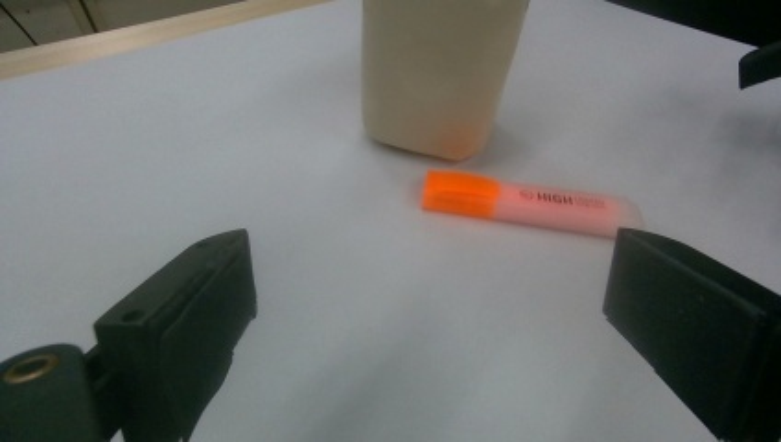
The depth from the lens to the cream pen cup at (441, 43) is 19.4 cm.
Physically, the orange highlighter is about 12.1 cm in length.
